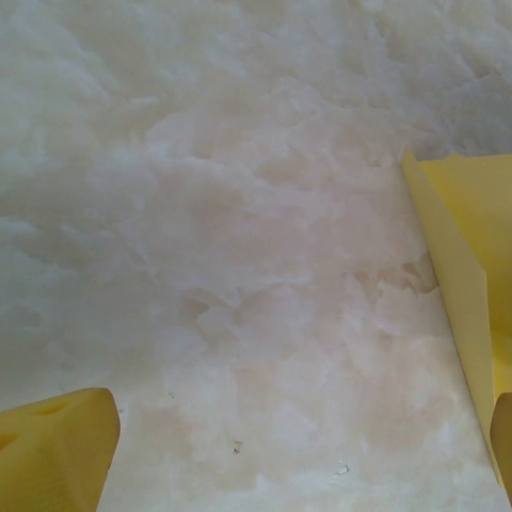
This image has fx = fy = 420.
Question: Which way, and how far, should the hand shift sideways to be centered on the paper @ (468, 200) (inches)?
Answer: right by 3.8

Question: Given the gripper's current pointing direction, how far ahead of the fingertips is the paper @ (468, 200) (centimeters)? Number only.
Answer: 16.7

